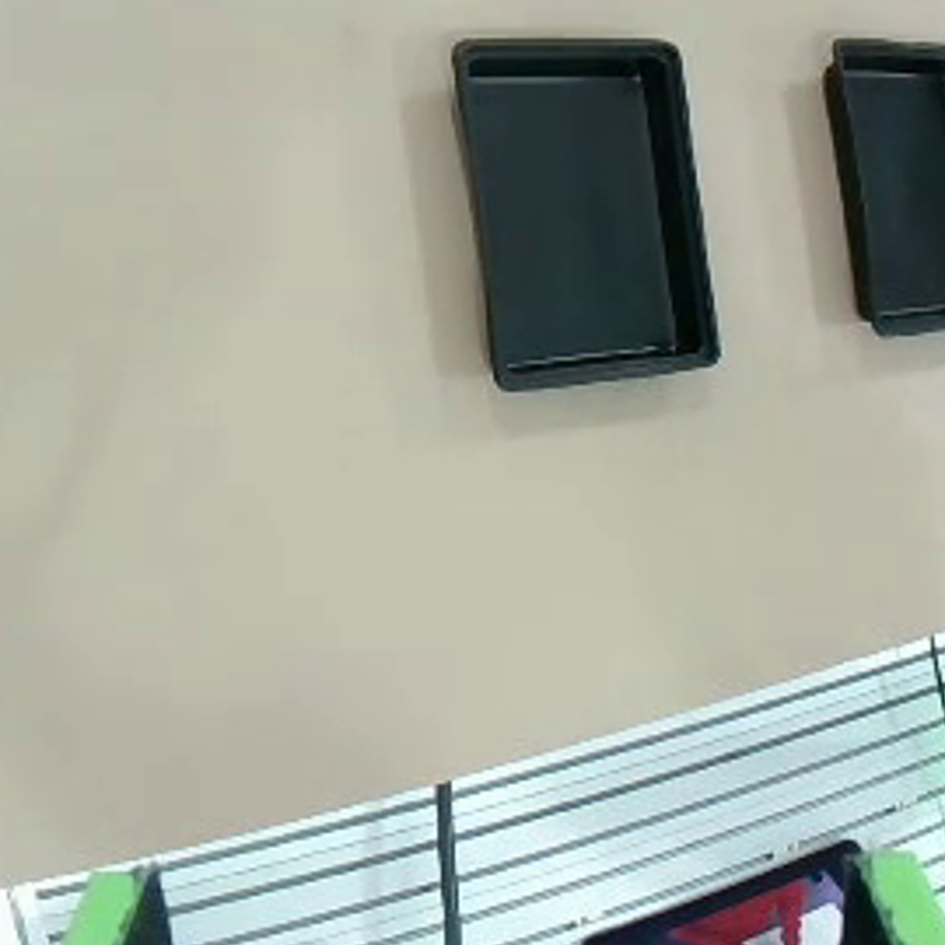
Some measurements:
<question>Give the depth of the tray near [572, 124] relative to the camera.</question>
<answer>About 0.695 m</answer>
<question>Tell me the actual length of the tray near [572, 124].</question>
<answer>About 0.190 m</answer>
